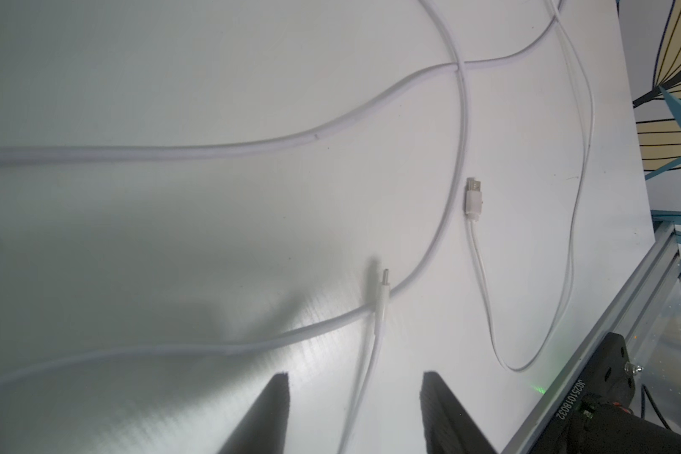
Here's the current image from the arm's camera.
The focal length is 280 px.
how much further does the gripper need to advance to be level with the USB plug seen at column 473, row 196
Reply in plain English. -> Approximately 4.5 inches.
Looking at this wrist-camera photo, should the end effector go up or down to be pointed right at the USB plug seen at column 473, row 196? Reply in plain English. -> Shift up.
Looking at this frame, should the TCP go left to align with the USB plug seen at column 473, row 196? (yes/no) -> No.
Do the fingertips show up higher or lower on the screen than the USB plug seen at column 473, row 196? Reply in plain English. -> In the photo, the fingertips appear lower than the USB plug seen at column 473, row 196.
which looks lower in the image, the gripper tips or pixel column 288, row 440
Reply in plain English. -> In the image, pixel column 288, row 440 appears lower than the gripper tips.
